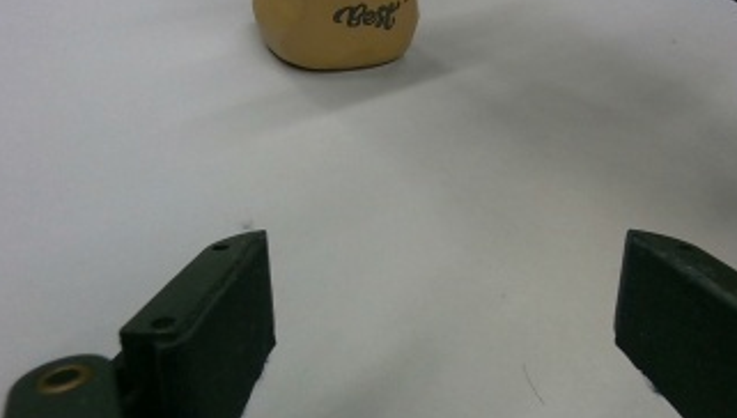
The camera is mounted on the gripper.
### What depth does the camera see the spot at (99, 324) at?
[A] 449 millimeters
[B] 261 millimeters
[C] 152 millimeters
C

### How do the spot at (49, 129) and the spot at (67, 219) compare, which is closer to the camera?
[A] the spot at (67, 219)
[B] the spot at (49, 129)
A

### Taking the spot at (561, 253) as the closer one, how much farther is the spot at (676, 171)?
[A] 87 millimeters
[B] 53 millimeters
B

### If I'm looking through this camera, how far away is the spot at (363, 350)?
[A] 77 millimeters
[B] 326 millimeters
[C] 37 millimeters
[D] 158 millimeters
D

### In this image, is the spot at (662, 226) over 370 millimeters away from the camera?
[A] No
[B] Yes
A

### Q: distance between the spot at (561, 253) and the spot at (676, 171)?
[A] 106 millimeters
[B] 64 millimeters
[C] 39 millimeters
A

